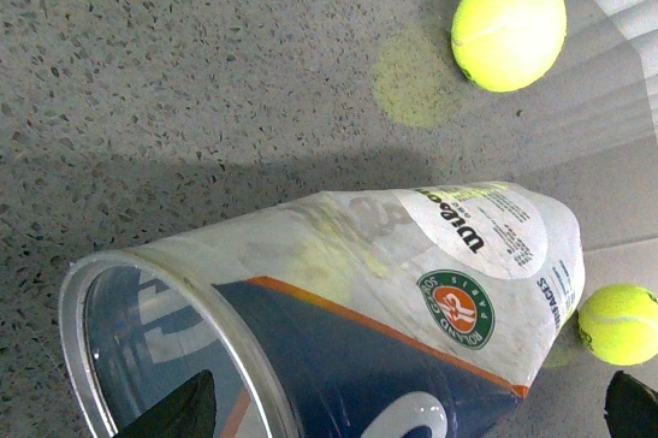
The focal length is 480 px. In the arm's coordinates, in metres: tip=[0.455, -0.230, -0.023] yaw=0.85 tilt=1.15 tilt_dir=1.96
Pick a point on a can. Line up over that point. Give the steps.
Can: pixel (369, 327)
Spot straight below the gripper: (391, 395)
Gap right in the picture ≈ -0.002 m
Gap up in the picture ≈ 0.016 m
Picture right, in the arm's axes = (cos(yaw), sin(yaw)) = (cos(0.85), sin(0.85)) = (0.660, 0.751)
Picture up, in the arm's axes = (-sin(yaw), cos(yaw)) = (-0.751, 0.660)
Move = gap right × picture right + gap up × picture up = -0.002 × (0.660, 0.751) + 0.016 × (-0.751, 0.660) = (-0.013, 0.009) m
Target = tip + move = (0.455, -0.230) + (-0.013, 0.009) = (0.442, -0.221) m
Length of the move = √((-0.013)² + 0.009²) = 0.016 m
Lined up already (within 0.02 m)? 0.016 < 0.02, so yes
